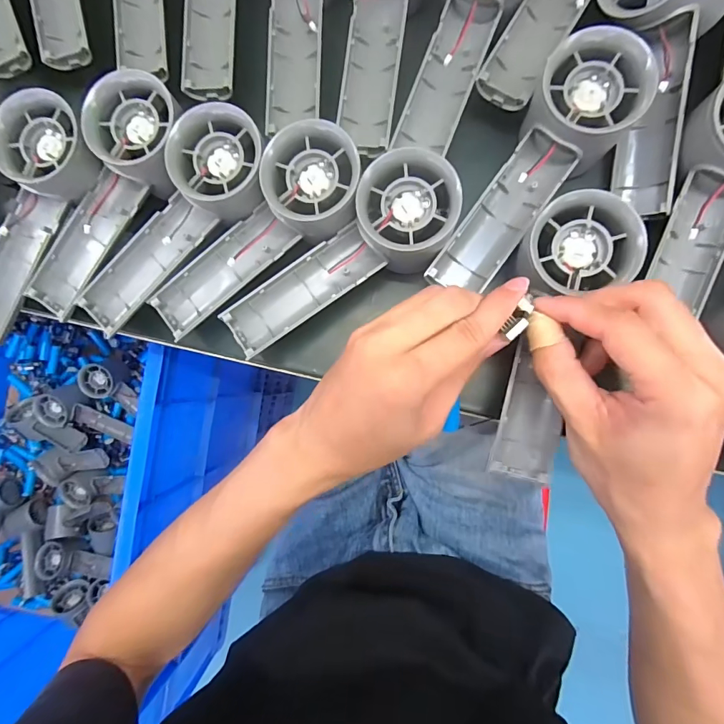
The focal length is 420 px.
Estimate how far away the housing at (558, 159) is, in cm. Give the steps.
Endpoints: (640, 39), (424, 277)
True size ≈ 19.5 cm
Size in pixels = sqrt((640 - 424)^2 + (277 - 39)^2) = 321 px
Depth = focal length * true size / size in pixels = 420 * 19.5 / 321 = 25.5 cm
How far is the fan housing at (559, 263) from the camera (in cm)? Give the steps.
Endpoints: (610, 192), (491, 471)
True size ≈ 17.1 cm
Size in pixels = sqrt((610 - 491)^2 + (471 - 192)^2) = 303 px
Depth = focal length * true size / size in pixels = 420 * 17.1 / 303 = 23.7 cm
